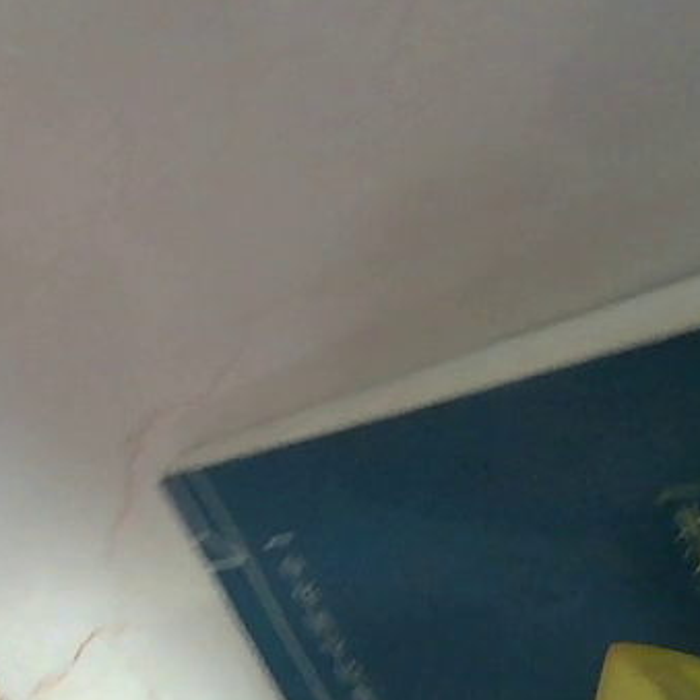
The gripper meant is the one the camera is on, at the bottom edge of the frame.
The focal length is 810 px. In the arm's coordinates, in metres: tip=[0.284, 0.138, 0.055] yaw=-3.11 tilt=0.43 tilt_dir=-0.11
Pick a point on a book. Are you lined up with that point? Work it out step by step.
Book: at (434, 548)
Going straight down, the gripper lands at: (385, 541)
Offset right in the image ~ 0.007 m
Offset up in the image ~ 0.001 m
Image right, in the arm's axes = (cos(yaw), sin(yaw)) = (cos(-3.11), sin(-3.11)) = (-1.000, -0.032)
Image up, in the arm's axes = (-sin(yaw), cos(yaw)) = (0.032, -1.000)
Move = offset right * image right + offset up * image up = 0.007 * (-1.000, -0.032) + 0.001 * (0.032, -1.000) = (-0.007, -0.001) m
Goal = tip + move = (0.284, 0.138) + (-0.007, -0.001) = (0.277, 0.137) m
Distance to move = sqrt((-0.007)**2 + (-0.001)**2) = 0.007 m
Lined up (within 0.02 m)? 0.007 < 0.02, so yes
